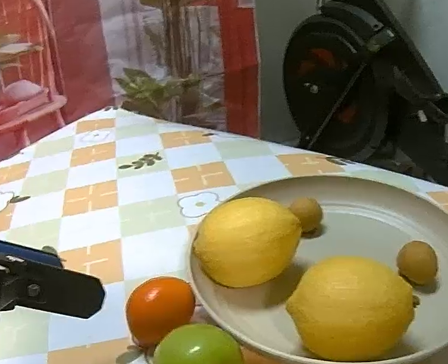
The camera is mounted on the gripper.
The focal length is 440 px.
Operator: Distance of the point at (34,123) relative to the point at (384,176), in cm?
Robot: 80.2 centimetres
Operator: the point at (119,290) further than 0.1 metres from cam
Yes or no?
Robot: Yes
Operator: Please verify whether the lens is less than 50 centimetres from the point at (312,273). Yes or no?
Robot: Yes
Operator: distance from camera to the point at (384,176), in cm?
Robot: 42.0 centimetres
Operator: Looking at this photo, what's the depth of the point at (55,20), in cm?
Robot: 88.4 centimetres
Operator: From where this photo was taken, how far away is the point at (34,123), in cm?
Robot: 95.1 centimetres
